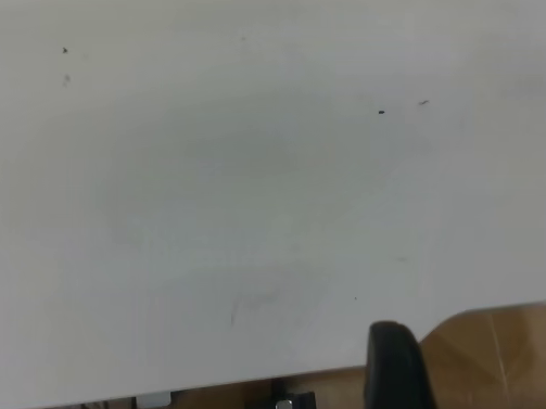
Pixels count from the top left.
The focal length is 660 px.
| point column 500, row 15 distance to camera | 45 centimeters. |
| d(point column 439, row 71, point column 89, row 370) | 29 centimeters. |
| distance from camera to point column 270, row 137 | 43 centimeters. |
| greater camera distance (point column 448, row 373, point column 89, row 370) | Point column 448, row 373. |
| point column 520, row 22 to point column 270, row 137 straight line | 18 centimeters. |
